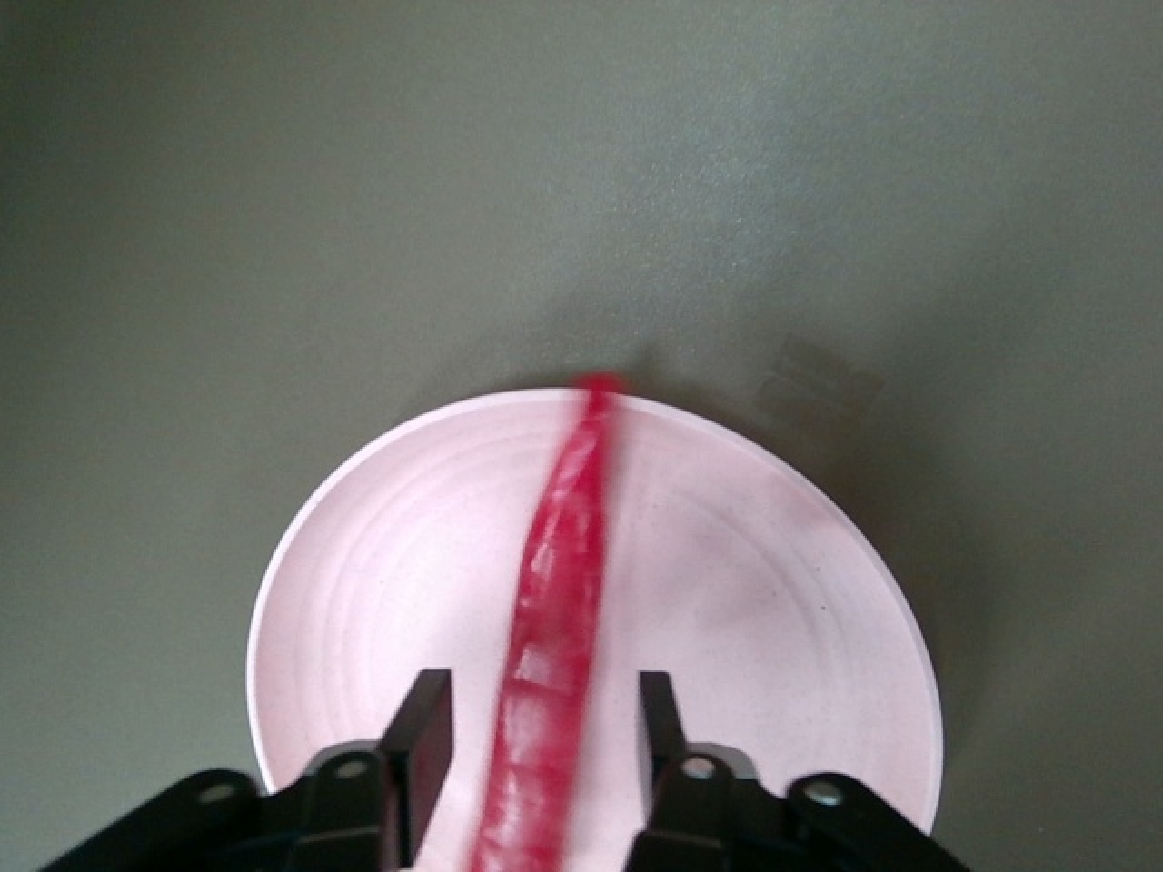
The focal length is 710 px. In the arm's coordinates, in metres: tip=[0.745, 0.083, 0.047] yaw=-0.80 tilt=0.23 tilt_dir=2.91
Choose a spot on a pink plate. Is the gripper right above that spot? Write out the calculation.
Pink plate: at (764, 602)
Spot straight below the gripper: (580, 625)
Error right in the image ≈ 0.053 m
Error up in the image ≈ 0.009 m
Image right, in the arm's axes = (cos(yaw), sin(yaw)) = (cos(-0.80), sin(-0.80)) = (0.697, -0.717)
Image up, in the arm's axes = (-sin(yaw), cos(yaw)) = (0.717, 0.697)
Move = error right * image right + error up * image up = 0.053 * (0.697, -0.717) + 0.009 * (0.717, 0.697) = (0.043, -0.032) m
Target = tip + move = (0.745, 0.083) + (0.043, -0.032) = (0.788, 0.051) m
Length of the move = sqrt(0.043^2 + (-0.032)^2) = 0.054 m
Lined up (within 0.02 m)? 0.054 >= 0.02, so no
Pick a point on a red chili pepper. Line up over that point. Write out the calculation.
Red chili pepper: at (566, 565)
Spot straight below the gripper: (580, 625)
Error right in the image ≈ -0.004 m
Error up in the image ≈ 0.019 m
Image right, in the arm's axes = (cos(yaw), sin(yaw)) = (cos(-0.80), sin(-0.80)) = (0.697, -0.717)
Image up, in the arm's axes = (-sin(yaw), cos(yaw)) = (0.717, 0.697)
Move = error right * image right + error up * image up = -0.004 * (0.697, -0.717) + 0.019 * (0.717, 0.697) = (0.011, 0.016) m
Target = tip + move = (0.745, 0.083) + (0.011, 0.016) = (0.756, 0.099) m
Length of the move = sqrt(0.011^2 + 0.016^2) = 0.019 m
Lined up already (within 0.02 m)? 0.019 < 0.02, so yes
